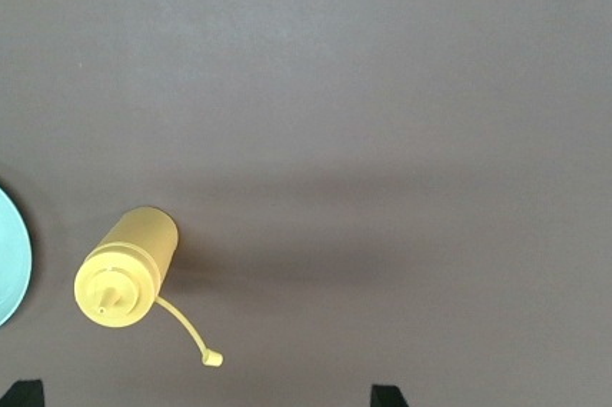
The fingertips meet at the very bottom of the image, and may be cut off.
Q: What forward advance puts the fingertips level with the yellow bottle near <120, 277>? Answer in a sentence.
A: The forward offset of the yellow bottle near <120, 277> from the gripper's fingertips along the tool axis is 24.9 centimetres.
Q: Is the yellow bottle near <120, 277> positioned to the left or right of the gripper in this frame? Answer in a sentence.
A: Compared with the jaws, the yellow bottle near <120, 277> is off to the left.
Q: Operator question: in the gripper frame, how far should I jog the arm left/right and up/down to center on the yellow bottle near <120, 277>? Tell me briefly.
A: You'd move 8.3 centimetres to the left and 3.1 centimetres down.
